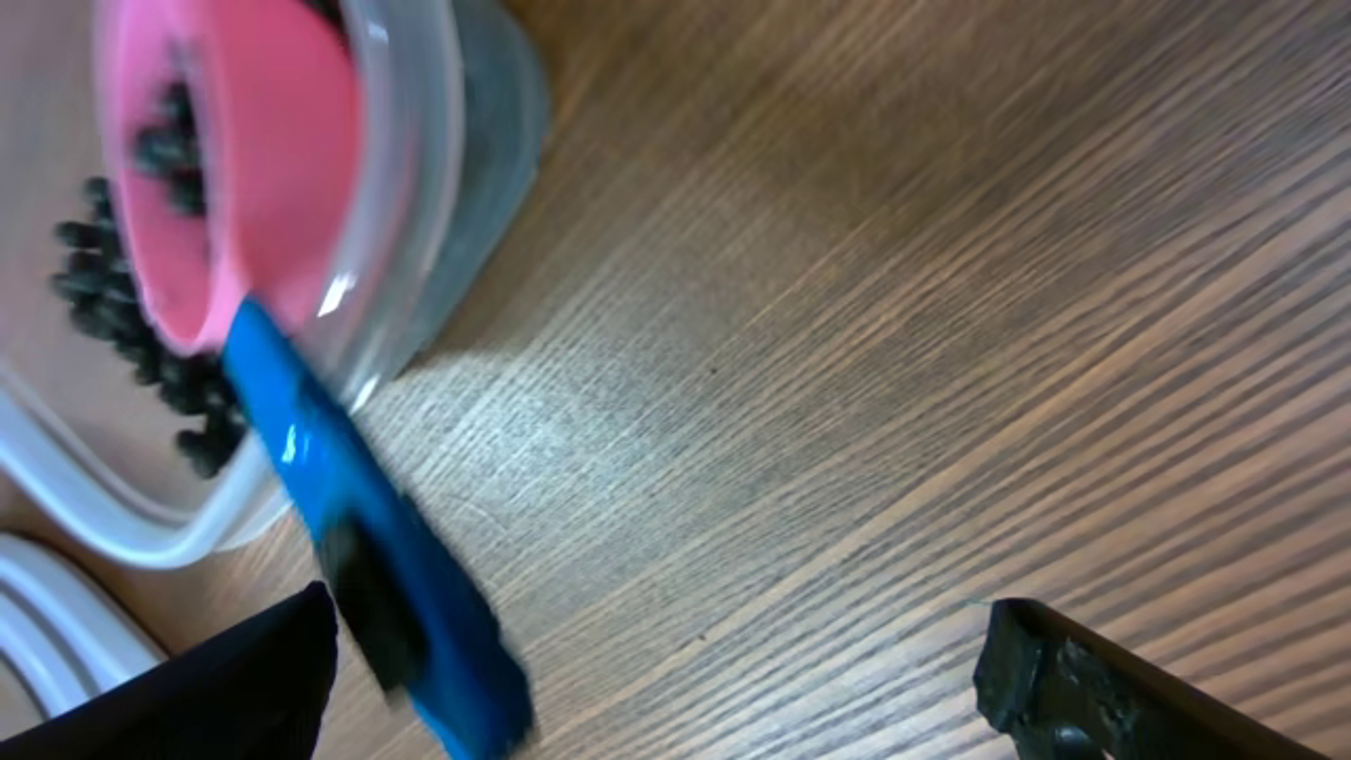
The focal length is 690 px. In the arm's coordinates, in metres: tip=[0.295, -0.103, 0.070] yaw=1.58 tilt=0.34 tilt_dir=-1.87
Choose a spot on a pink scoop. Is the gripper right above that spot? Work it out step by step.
Pink scoop: at (256, 51)
Where the gripper would land: (777, 418)
Error right in the image ≈ -0.082 m
Error up in the image ≈ 0.080 m
Image right, in the arm's axes = (cos(yaw), sin(yaw)) = (cos(1.58), sin(1.58)) = (-0.009, 1.000)
Image up, in the arm's axes = (-sin(yaw), cos(yaw)) = (-1.000, -0.009)
Move = error right * image right + error up * image up = -0.082 * (-0.009, 1.000) + 0.080 * (-1.000, -0.009) = (-0.079, -0.083) m
New position = tip + move = (0.295, -0.103) + (-0.079, -0.083) = (0.216, -0.186) m
Distance to move = sqrt((-0.079)^2 + (-0.083)^2) = 0.115 m
Lined up (within 0.02 m)? 0.115 >= 0.02, so no
